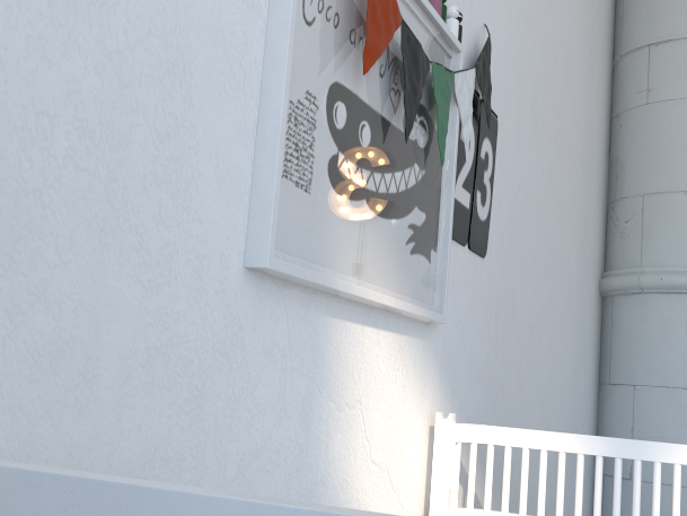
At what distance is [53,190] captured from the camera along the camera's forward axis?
78 centimetres

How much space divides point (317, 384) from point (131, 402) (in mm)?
421

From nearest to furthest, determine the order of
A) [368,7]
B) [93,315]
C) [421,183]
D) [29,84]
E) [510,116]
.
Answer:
[29,84], [93,315], [368,7], [421,183], [510,116]

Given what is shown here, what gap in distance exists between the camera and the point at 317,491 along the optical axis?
1.29m

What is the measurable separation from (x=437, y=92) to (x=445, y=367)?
515 mm

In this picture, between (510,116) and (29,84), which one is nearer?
(29,84)

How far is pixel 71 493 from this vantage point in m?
0.45

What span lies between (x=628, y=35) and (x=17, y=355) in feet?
11.1

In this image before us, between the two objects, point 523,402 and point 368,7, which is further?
point 523,402

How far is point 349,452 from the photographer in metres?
1.39

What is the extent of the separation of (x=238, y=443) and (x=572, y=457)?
2306 millimetres

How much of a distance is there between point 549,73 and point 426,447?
1.33 m

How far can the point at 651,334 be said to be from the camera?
135 inches

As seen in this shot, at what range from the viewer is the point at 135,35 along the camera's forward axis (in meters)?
0.88

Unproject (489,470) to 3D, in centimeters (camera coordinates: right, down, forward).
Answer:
(25, 37, 177)

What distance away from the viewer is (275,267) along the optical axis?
1.09m

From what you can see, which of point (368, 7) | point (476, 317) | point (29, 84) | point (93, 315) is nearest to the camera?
point (29, 84)

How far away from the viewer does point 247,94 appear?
42.4 inches

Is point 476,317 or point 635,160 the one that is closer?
point 476,317

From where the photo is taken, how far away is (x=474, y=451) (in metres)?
1.77

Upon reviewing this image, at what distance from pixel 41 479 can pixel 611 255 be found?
341 centimetres

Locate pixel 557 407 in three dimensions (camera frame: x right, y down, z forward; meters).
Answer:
(0.62, 0.43, 2.92)

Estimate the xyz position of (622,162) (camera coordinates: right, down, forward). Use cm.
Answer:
(101, -35, 367)
